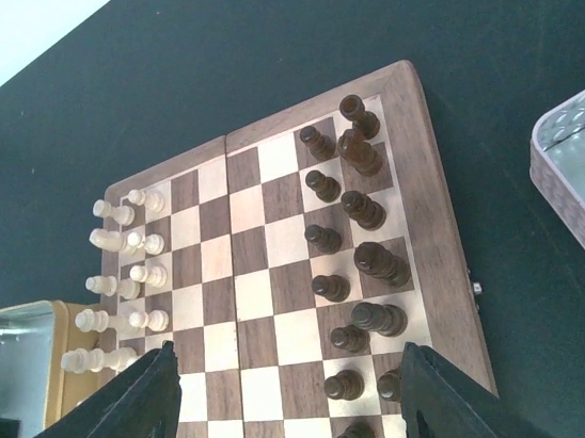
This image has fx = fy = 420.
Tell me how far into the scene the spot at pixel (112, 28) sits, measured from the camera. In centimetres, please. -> approx. 50.0 centimetres
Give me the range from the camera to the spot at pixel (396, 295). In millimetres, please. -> approx. 230 millimetres
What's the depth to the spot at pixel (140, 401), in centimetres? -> approx. 7.0 centimetres
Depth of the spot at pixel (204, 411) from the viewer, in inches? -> approx. 10.6 inches
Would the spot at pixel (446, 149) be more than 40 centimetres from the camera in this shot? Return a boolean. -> false
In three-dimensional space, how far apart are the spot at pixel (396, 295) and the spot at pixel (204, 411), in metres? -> approx. 0.148 metres
